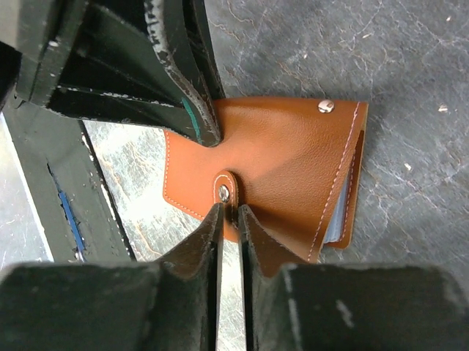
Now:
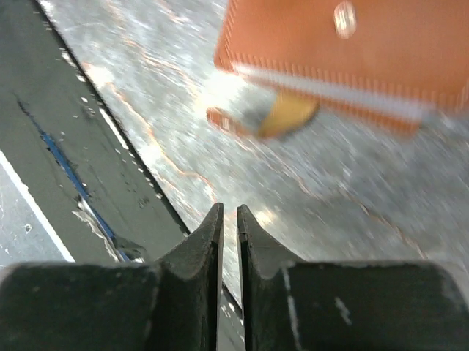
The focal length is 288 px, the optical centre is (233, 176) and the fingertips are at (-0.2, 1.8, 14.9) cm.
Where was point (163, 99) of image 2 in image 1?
[144, 190]
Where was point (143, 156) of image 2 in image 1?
[126, 229]
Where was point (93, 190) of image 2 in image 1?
[88, 245]
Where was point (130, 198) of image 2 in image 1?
[113, 260]
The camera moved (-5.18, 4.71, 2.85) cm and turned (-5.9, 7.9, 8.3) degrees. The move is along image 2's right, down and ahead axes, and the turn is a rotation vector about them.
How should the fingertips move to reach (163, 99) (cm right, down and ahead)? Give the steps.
In image 1: (144, 190)
Lens distortion: small
Corrected for the turn = (144, 190) rotated by (5.9, -7.9, -8.3) degrees = (100, 177)
Parallax in y = 177 − 99 = 78 px
Pixels from centre = 177 − 176 = 1 px
Depth = (focal length × move down − pixels from centre × move ahead) ÷ parallax = (288 × 4.71 − 1 × 2.85) ÷ 78 = (1356.48 − 2.85) ÷ 78 = 1353.63 ÷ 78 = 17.4 cm
Right of the camera = (x − centre x) × depth ÷ focal length = (163 − 233) × 17.4 ÷ 288 = -4.2 cm
Down from the camera = (y − centre y) × depth ÷ focal length = (99 − 176) × 17.4 ÷ 288 = -4.7 cm
From the fingertips = (right, down, depth) − fingertips = (-4.2, -4.7, 17.4) − (-0.2, 1.8, 14.9) = (-4.0, -6.5, 2.5) cm
Between the fingers? no
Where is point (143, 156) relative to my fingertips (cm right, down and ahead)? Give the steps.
In image 1: (126, 229)
Lens distortion: small
Corrected for the turn = (126, 229) rotated by (5.9, -7.9, -8.3) degrees = (88, 220)
Parallax in y = 220 − 156 = 64 px
Pixels from centre = 220 − 176 = 44 px
Depth = (focal length × move down − pixels from centre × move ahead) ÷ parallax = (288 × 4.71 − 44 × 2.85) ÷ 64 = (1356.48 − 125.4) ÷ 64 = 1231.08 ÷ 64 = 19.2 cm
Right of the camera = (x − centre x) × depth ÷ focal length = (143 − 233) × 19.2 ÷ 288 = -6.0 cm
Down from the camera = (y − centre y) × depth ÷ focal length = (156 − 176) × 19.2 ÷ 288 = -1.3 cm
From the fingertips = (right, down, depth) − fingertips = (-6.0, -1.3, 19.2) − (-0.2, 1.8, 14.9) = (-5.8, -3.1, 4.3) cm
Between the fingers? no
